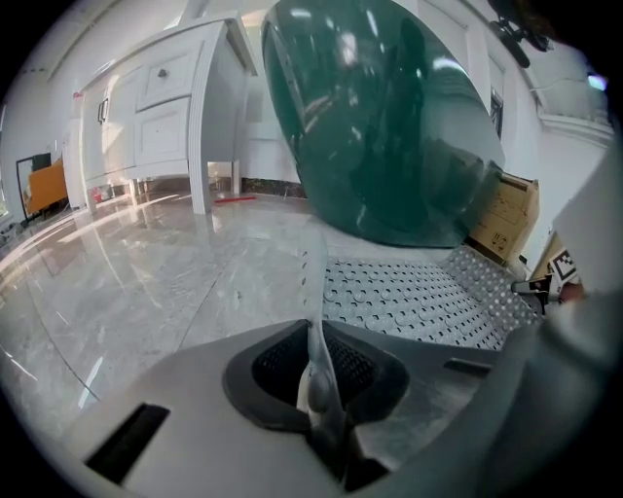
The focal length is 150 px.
Estimate how far from the lens the surface at [374, 272] is. Measure in centimeters.
30.9 cm.
Is it the case that the surface at [255, 192] is closer to the camera than the surface at [273, 320]?
No.
Roughly how far is the surface at [344, 195] from the surface at [278, 156] in the actual scene, in centimeters?
60.9 cm.
how about the surface at [278, 156], is it farther than 200 cm from the camera
No.
Which is closer to the camera if you compare the surface at [397, 189] and the surface at [344, 195]?
The surface at [397, 189].
